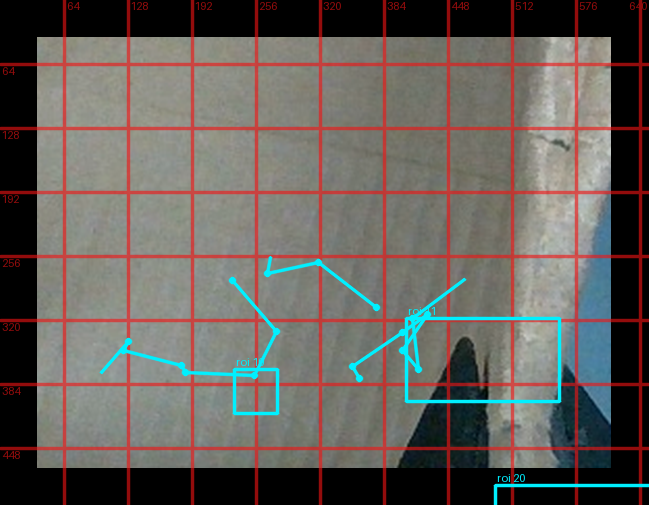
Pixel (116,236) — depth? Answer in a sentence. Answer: The depth of pixel (116,236) is 27.1 centimetres.
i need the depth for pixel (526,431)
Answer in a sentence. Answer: From the viewpoint of this photo, pixel (526,431) is 7.3 centimetres away.
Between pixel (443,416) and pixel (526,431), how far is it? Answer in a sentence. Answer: A string stretched from pixel (526,431) to pixel (443,416) would measure 0.8 centimetres.
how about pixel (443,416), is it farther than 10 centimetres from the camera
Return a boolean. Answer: false
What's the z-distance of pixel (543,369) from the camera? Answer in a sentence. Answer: The depth of pixel (543,369) is 7.4 centimetres.
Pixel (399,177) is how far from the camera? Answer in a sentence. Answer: The camera is separated from pixel (399,177) by 26.1 centimetres.
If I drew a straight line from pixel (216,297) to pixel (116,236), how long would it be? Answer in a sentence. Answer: The segment joining pixel (216,297) and pixel (116,236) has a length of 3.9 centimetres.
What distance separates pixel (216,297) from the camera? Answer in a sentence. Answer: The distance from the camera to pixel (216,297) is 26.1 centimetres.
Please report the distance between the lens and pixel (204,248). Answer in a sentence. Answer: From the viewpoint of this photo, pixel (204,248) is 26.6 centimetres away.
